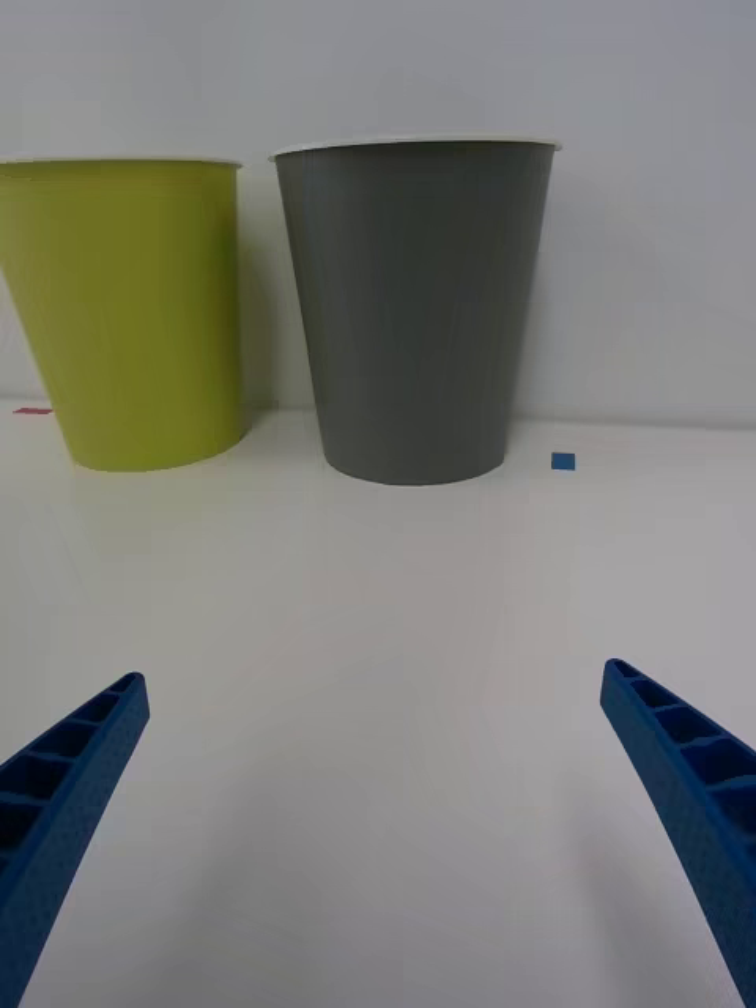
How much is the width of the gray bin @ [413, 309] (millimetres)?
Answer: approximately 163 mm
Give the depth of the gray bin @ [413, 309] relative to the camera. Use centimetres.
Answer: approximately 40.3 cm
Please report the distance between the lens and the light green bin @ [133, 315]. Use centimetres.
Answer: approximately 45.3 cm
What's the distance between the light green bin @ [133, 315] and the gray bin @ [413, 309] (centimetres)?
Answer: approximately 21.0 cm
